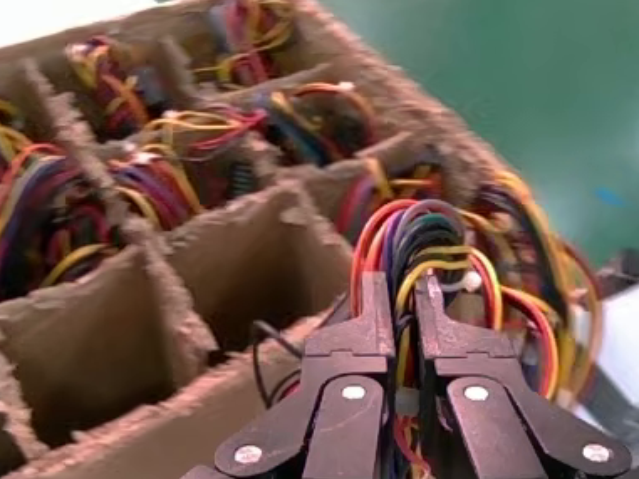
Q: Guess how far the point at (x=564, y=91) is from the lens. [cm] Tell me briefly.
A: The distance from the camera to the point at (x=564, y=91) is 193.2 centimetres.
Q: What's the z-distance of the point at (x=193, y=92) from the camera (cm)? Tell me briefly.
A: The point at (x=193, y=92) is at a depth of 48.8 centimetres.
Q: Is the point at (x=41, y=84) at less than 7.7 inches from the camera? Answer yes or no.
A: No.
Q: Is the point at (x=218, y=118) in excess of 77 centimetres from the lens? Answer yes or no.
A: No.
